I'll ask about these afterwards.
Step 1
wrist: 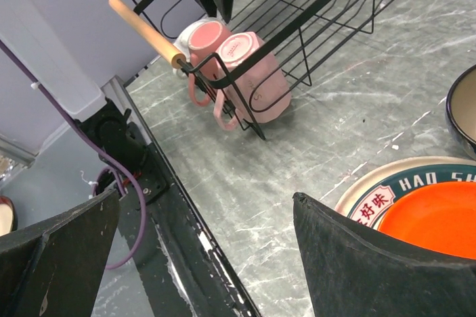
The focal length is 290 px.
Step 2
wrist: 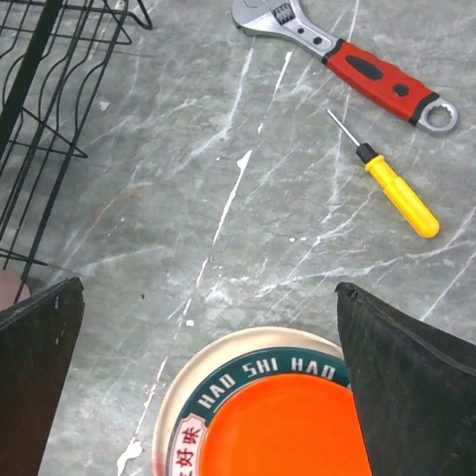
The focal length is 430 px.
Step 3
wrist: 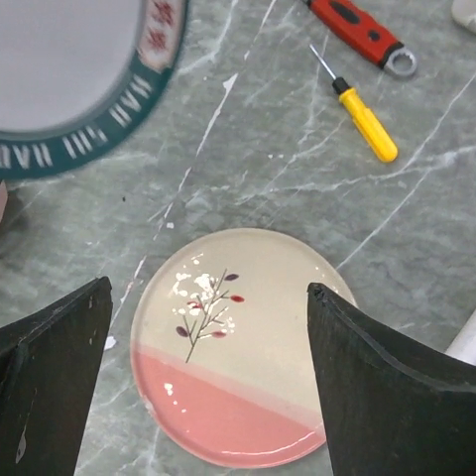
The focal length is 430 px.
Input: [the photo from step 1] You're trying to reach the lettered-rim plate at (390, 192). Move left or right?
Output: right
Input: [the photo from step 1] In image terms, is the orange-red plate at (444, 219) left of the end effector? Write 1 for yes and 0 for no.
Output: 0
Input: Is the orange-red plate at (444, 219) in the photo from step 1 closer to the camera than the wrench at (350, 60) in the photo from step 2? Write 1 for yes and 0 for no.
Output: 1
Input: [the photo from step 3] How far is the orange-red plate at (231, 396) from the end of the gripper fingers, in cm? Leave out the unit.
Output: 26.5
